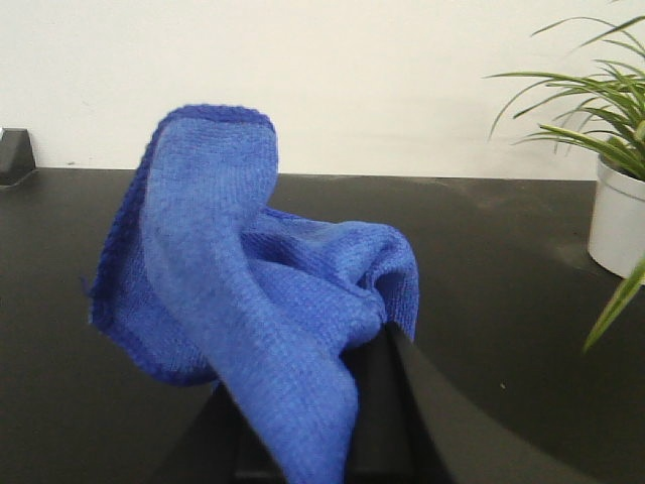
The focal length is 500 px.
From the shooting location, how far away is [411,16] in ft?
2.666

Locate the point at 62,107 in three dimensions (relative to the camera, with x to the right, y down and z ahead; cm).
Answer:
(-42.7, -19.7, 84.0)

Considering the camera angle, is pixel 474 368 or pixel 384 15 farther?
pixel 384 15

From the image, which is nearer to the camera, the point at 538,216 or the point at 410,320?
the point at 410,320

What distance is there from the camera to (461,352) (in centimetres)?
49.6

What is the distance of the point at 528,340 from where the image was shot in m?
0.519

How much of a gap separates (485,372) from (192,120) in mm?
431

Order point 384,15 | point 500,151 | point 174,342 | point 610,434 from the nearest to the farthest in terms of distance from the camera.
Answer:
1. point 174,342
2. point 610,434
3. point 384,15
4. point 500,151

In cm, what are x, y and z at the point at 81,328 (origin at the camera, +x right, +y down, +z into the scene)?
(-23.3, 10.0, 49.3)

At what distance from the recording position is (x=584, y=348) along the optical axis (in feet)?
1.668

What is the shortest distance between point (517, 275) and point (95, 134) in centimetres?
71.0

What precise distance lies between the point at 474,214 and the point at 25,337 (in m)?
0.634

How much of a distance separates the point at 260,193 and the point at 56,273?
0.549 m

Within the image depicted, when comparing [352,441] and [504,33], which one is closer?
[352,441]

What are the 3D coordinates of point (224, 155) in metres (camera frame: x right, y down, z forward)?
(-0.022, -0.016, 0.116)

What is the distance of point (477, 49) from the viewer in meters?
0.848

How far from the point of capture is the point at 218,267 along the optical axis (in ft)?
0.324

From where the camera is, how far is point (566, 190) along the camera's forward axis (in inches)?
36.73

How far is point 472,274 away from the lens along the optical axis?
0.633m

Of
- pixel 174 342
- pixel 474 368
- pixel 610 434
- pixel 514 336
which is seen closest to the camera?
pixel 174 342

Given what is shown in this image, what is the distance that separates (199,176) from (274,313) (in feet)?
0.118

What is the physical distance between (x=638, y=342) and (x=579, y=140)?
23.3cm

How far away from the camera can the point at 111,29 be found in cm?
78.5
